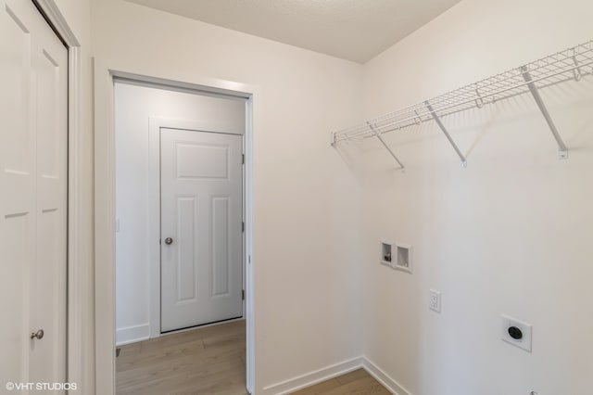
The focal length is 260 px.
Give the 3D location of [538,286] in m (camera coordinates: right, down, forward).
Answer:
(1.04, 0.38, 1.13)

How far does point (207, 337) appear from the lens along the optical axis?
2537mm

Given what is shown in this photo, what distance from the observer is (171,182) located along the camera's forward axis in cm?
260

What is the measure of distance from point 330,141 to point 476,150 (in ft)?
3.12

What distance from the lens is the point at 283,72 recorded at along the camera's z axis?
6.03ft

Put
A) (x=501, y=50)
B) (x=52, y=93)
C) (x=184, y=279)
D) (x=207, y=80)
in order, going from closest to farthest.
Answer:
(x=52, y=93) → (x=501, y=50) → (x=207, y=80) → (x=184, y=279)

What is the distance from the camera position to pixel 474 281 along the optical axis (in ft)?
4.48

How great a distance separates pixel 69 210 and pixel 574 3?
2.26 metres

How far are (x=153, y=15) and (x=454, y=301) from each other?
2.35 metres

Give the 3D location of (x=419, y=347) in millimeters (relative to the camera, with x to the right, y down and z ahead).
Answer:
(782, 953, 1668)

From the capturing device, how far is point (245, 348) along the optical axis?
2350 millimetres

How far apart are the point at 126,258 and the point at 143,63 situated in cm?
180

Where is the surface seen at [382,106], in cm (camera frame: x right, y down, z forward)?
(63, -68, 194)

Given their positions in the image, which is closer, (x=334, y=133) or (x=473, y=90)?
(x=473, y=90)

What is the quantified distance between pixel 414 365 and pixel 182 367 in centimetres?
174

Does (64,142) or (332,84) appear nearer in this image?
(64,142)

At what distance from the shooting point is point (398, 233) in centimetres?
182

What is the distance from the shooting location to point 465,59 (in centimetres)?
140

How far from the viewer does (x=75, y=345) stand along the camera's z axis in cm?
117

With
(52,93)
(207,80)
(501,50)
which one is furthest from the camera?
(207,80)

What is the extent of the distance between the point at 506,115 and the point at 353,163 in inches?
39.9

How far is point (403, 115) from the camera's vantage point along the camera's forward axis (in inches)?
67.3

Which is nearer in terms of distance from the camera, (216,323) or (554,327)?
(554,327)
